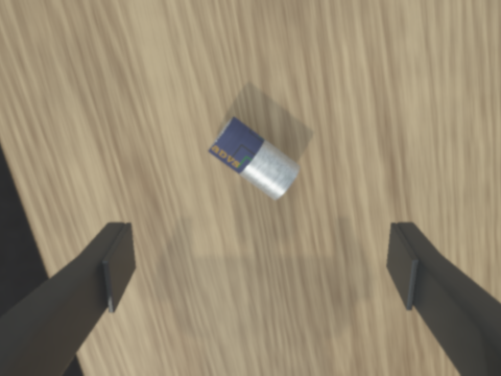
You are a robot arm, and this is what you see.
- gripper lateral delta to the battery at <254, 159> (mm; use signs: + is left): 5
- fingertip aim correction toward point <4, 94> (mm; count left and up as positive): (153, 26)
- end effector tip to point <430, 163> distance (mm): 180
- point <186, 236> sideways distance from gripper (mm; positive means left): 51
- the battery at <254, 159> offset from the fingertips along pointing direction (mm): 120
